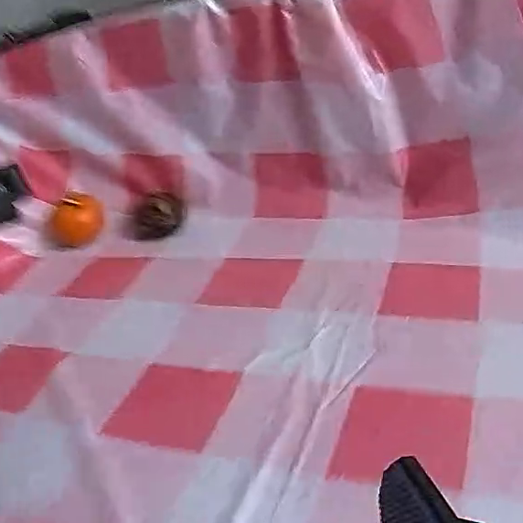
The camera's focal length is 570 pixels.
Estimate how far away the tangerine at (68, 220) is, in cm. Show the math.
Real span ≈ 4.7 cm
Endpoints: (48, 219), (104, 222)
Span in pixels = √((104 - 48)² + (222 - 219)²) = 56 px
Depth = focal length · real span / span in pixels = 570 · 4.7 / 56 = 47.8 cm
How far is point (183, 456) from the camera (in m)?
0.25
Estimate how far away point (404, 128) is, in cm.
34.9
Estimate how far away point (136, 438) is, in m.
0.27
